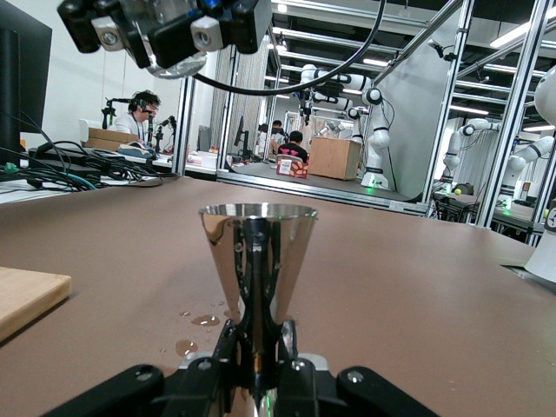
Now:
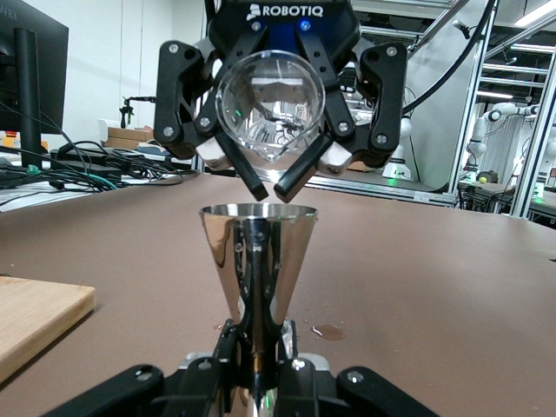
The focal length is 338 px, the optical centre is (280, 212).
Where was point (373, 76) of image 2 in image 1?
moved
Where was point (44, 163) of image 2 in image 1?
[22, 162]
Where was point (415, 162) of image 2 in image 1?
[393, 173]
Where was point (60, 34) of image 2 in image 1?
[43, 34]
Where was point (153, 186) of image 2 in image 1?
[132, 187]
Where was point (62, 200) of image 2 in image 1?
[40, 198]
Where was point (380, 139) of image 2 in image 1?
moved
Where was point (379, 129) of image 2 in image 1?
moved
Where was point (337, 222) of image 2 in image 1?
hidden
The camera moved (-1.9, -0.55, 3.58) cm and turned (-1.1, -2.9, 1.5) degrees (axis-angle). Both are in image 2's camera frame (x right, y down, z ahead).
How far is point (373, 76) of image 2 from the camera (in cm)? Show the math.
In image 1: it moved, so can't triangulate
Estimated depth ≈ 20.6 cm
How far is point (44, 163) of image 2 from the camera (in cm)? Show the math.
In image 1: (22, 162)
Lens distortion: small
Without the rotation = (22, 162) rotated by (1.1, 2.9, -1.5) degrees = (46, 164)
Disparity in x = 46 − 44 = 2 px, too small to triangulate
Estimated depth ≈ 82.0 cm
